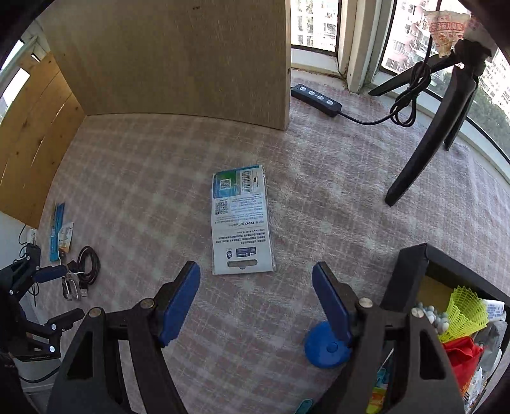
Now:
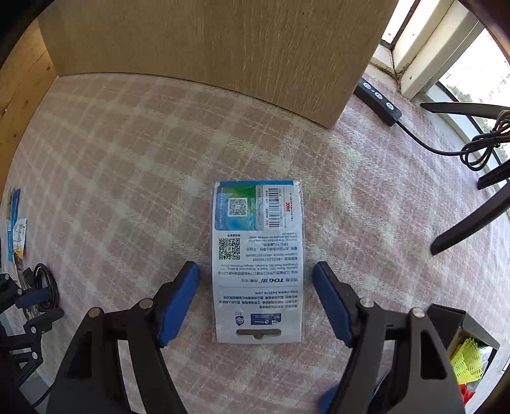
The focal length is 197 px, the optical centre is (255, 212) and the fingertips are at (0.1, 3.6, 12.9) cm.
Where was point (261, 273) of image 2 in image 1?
[240, 219]
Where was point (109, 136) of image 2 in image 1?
[143, 156]
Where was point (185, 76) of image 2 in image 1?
[190, 112]
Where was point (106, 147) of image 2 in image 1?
[142, 163]
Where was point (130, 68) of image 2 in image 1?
[151, 109]
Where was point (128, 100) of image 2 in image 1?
[153, 131]
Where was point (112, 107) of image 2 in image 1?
[143, 137]
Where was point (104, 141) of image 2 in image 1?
[140, 160]
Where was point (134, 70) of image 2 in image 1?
[152, 110]
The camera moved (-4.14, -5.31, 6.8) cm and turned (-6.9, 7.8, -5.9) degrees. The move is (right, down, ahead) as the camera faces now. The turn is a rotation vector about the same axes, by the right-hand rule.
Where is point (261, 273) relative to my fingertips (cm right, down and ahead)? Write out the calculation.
Match in image 1: (240, 219)
Lens distortion: small
Corrected for the turn = (240, 219) rotated by (6.9, -7.8, 5.9) degrees = (213, 192)
Parallax in y = 192 - 273 = -81 px
Pixels from centre = 192 - 212 = -20 px
Depth = (focal length * move down - pixels from centre * move ahead) / parallax = (197 * (-5.31) - (-20) * 6.8) / (-81) = (-1046.07 - (-136)) / (-81) = -910.07 / (-81) = 11.2 cm
Right of the camera = (x - centre x) * depth / focal length = (261 - 255) * 11.2 / 197 = 0.3 cm
Down from the camera = (y - centre y) * depth / focal length = (273 - 212) * 11.2 / 197 = 3.5 cm
From the fingertips = (right, down, depth) - fingertips = (0.3, 3.5, 11.2) - (0.1, 3.6, 12.9) = (0.2, -0.1, -1.7) cm
Between the fingers? yes
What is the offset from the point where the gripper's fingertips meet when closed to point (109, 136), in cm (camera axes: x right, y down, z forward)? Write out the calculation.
Match in image 1: (143, 156)
Lens distortion: too large to triangulate
Depth by eye ~ 13.6 cm
Right of the camera ~ -13.6 cm
Down from the camera ~ -7.1 cm
From the fingertips = (right, down, depth) - fingertips = (-13.6, -7.1, 13.6) - (0.1, 3.6, 12.9) = (-13.7, -10.7, 0.7) cm
Between the fingers? no
